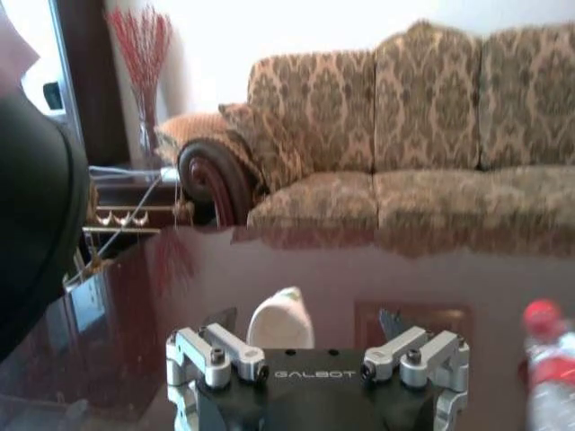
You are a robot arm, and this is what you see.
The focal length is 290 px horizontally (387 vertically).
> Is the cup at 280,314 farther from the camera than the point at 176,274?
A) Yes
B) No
B
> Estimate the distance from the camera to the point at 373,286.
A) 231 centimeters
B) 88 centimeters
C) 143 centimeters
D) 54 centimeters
D
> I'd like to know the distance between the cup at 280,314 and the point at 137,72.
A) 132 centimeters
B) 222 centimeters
B
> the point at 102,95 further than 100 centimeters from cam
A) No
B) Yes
B
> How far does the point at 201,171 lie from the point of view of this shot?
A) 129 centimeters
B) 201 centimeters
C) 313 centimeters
A
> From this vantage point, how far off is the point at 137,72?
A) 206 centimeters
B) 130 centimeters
A
